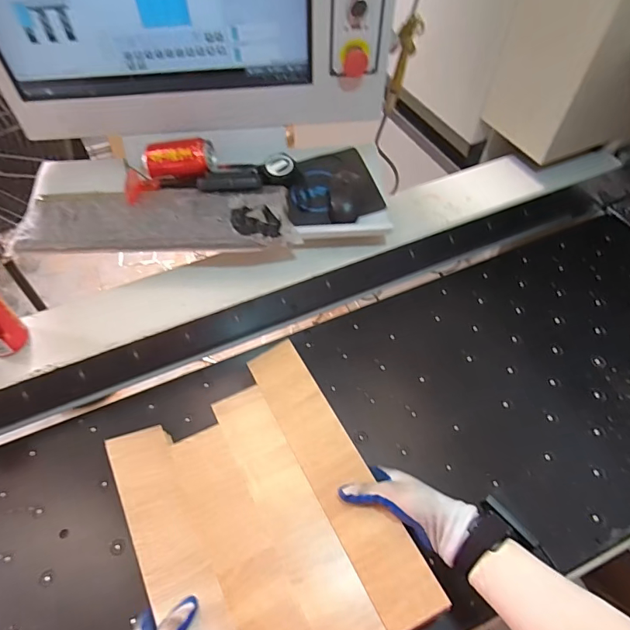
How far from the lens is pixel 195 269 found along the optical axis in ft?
2.553

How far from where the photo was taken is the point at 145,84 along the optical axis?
760mm

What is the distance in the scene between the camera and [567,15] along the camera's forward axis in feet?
2.496

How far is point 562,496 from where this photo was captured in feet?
2.136

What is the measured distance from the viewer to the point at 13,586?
558mm

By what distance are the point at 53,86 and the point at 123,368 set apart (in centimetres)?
48.5

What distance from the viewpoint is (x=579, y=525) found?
2.076 feet

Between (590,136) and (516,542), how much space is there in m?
0.780

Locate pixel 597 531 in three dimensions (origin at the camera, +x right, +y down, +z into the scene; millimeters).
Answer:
(391, 304, 625)

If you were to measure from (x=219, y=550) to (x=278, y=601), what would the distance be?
0.294 feet

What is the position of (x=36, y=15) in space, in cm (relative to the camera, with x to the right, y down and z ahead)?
(-41.0, -43.5, 65.9)

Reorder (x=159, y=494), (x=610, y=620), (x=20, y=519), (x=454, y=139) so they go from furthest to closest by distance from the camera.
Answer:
(x=454, y=139)
(x=20, y=519)
(x=159, y=494)
(x=610, y=620)

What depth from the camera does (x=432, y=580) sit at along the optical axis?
0.484 metres

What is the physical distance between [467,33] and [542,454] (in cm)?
80.1

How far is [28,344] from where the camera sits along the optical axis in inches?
25.81

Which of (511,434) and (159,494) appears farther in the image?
(511,434)

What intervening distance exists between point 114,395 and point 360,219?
521 mm

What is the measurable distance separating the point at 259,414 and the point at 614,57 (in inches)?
30.73

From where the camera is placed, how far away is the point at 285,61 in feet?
2.417

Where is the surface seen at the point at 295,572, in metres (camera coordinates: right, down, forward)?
(-0.024, 0.304, 0.500)

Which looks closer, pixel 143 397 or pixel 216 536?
pixel 216 536

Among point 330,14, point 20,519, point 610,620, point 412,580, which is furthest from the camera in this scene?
point 330,14

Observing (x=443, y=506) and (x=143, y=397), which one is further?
(x=143, y=397)
